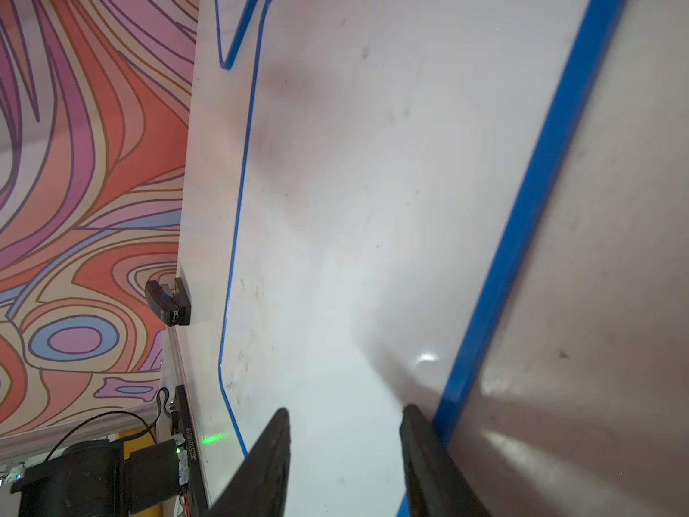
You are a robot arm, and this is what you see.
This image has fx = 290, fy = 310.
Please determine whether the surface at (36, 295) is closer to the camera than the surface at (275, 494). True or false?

False.

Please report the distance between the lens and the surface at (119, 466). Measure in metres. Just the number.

0.343

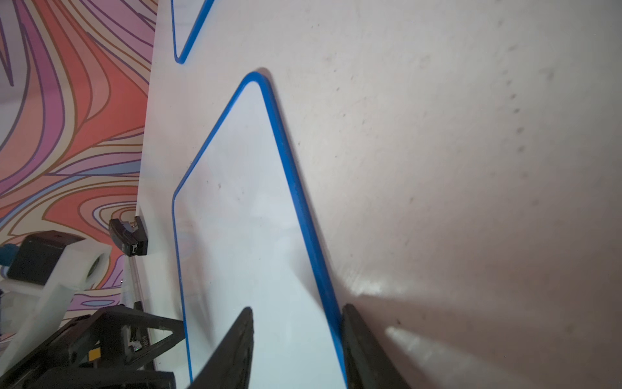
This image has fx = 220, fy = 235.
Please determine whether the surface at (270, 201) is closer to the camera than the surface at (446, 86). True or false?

False.

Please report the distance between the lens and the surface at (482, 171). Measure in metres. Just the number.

0.066

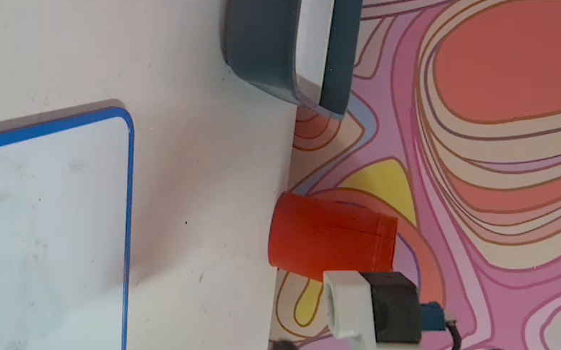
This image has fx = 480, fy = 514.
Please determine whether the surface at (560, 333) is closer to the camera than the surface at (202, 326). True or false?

False.

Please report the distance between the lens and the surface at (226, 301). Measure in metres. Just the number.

0.582

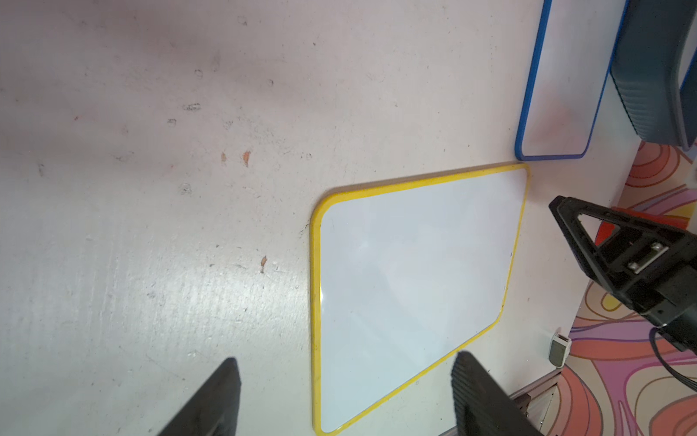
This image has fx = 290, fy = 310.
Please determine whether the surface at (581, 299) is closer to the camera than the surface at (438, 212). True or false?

False.

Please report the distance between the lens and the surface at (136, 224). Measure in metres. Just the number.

0.138

